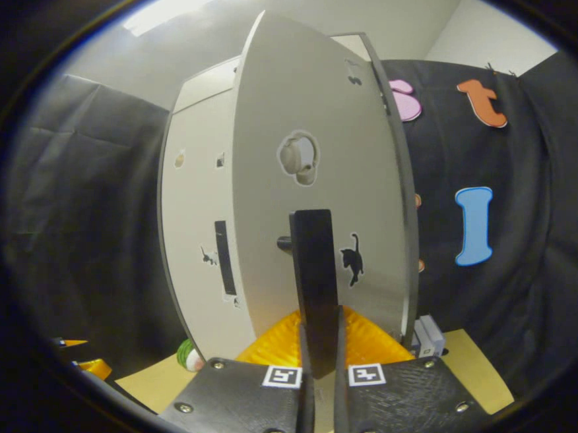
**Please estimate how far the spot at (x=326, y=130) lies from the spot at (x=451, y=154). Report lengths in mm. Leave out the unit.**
334

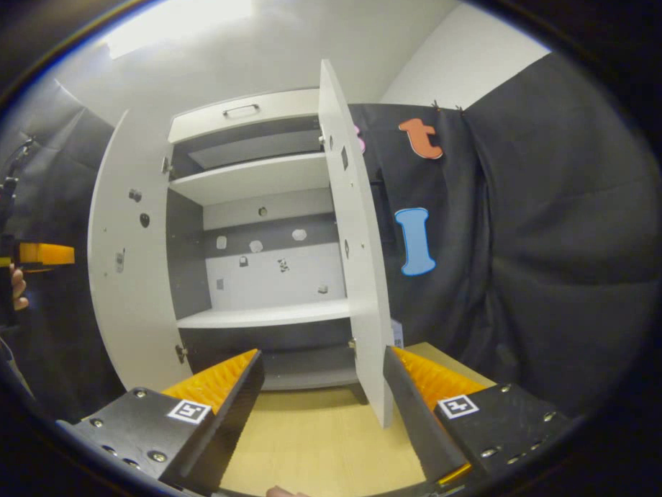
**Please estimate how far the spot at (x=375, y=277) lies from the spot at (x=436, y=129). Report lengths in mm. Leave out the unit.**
1141

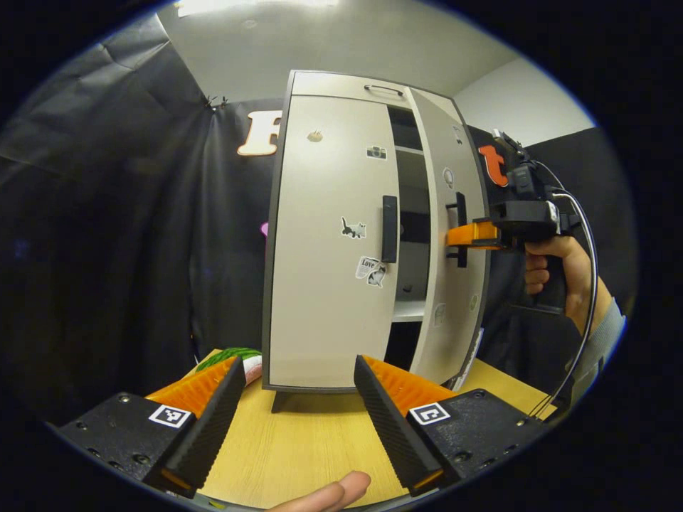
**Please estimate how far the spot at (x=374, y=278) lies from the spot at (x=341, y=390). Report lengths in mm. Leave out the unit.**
312

